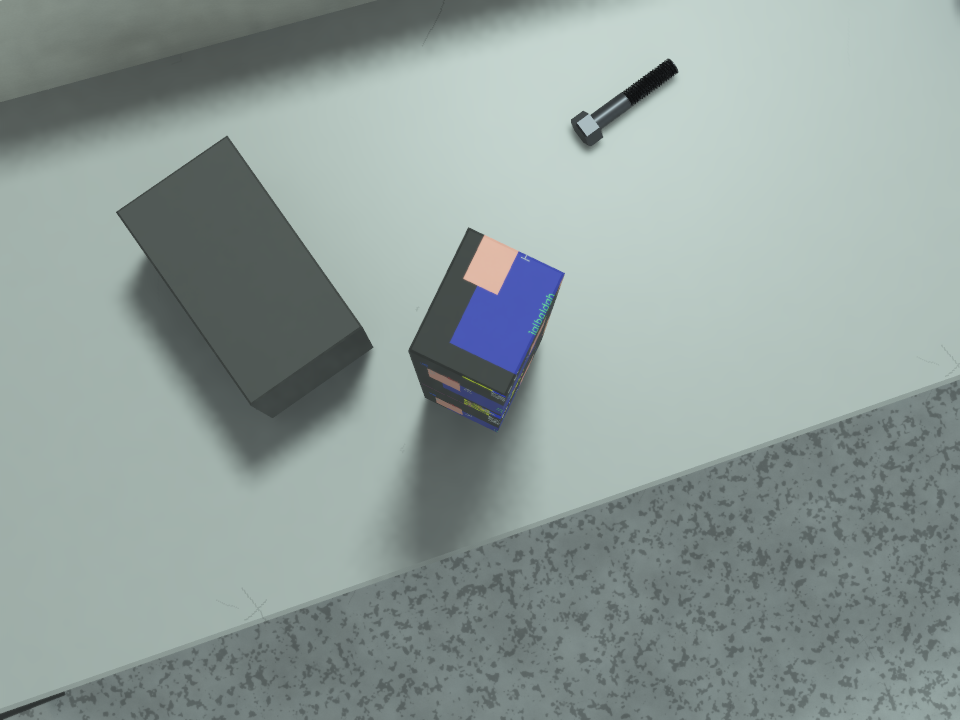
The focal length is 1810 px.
The surface at column 352, row 349 is at a depth of 28.7 in.
Measured point to point, the box @ column 245, row 279 and the bolt @ column 621, row 103 are 7.3 in apart.
From where the picture was taken, the bolt @ column 621, row 103 is about 30.2 in away.
